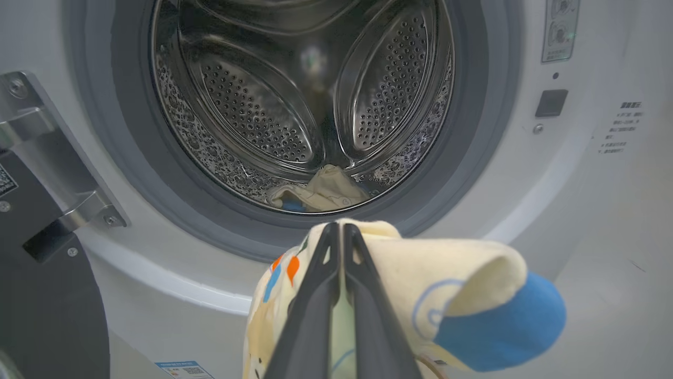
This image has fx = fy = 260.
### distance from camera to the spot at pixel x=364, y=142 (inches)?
Maybe 23.0 inches.

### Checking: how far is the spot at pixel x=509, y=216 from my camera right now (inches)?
About 8.7 inches from the camera.

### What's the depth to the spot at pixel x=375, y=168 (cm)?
Around 57.6 centimetres.

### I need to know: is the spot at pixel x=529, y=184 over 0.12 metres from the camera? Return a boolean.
True

